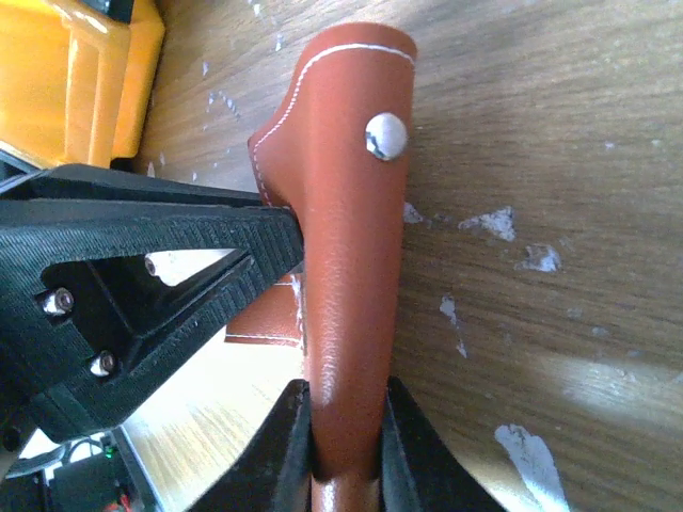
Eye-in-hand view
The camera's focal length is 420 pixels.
What's the length of the vector from the surface at (x=533, y=115) to the surface at (x=422, y=67)?
Answer:
approx. 0.031 m
Which one is deeper in the image, the surface at (x=294, y=475) or the surface at (x=518, y=112)?
Answer:
the surface at (x=518, y=112)
Let me know whether the surface at (x=533, y=115) is farther from the camera than 0.05 m. Return a boolean.
Answer:
true
Compared with the surface at (x=422, y=67), is the surface at (x=400, y=144) closer to the camera? Return a boolean.
Answer:
true
For this image, determine the depth of the surface at (x=161, y=74).
Answer:
approx. 0.238 m
